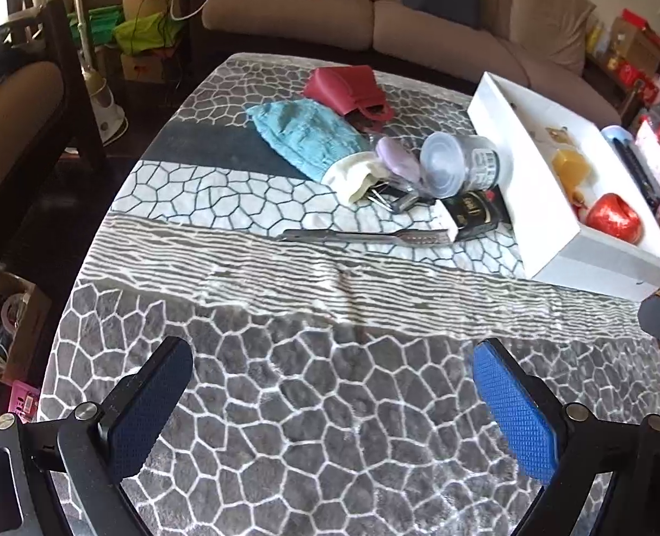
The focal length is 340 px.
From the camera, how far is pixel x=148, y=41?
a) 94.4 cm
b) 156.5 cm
a)

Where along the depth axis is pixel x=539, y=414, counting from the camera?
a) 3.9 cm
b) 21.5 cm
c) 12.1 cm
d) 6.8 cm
d)

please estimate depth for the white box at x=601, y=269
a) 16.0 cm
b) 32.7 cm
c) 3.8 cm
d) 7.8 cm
b)

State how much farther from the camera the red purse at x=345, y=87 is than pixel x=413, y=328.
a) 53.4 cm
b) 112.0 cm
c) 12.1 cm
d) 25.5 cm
c)

